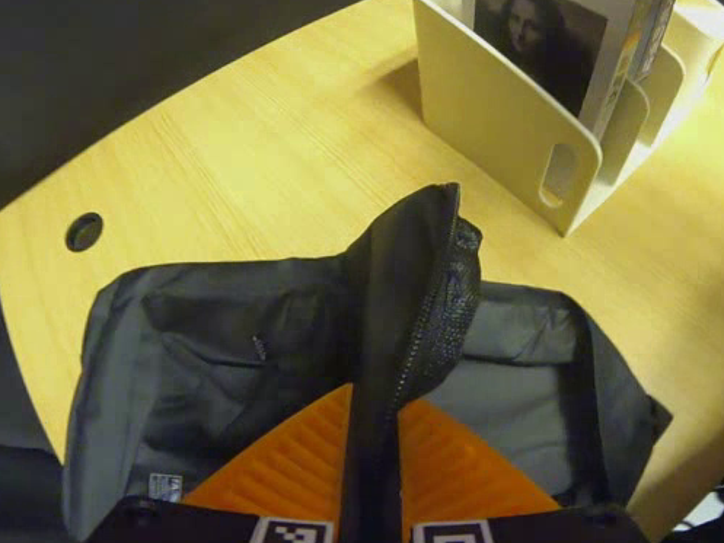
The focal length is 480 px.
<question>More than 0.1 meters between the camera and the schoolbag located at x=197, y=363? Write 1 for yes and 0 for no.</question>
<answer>1</answer>
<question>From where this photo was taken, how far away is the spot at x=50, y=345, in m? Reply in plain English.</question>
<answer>0.442 meters or so.</answer>
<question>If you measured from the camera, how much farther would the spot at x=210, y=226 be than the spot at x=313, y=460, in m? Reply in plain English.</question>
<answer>The spot at x=210, y=226 sits 0.379 meters further back.</answer>
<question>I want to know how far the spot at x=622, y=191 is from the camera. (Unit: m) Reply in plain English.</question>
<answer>It's about 0.437 meters away.</answer>
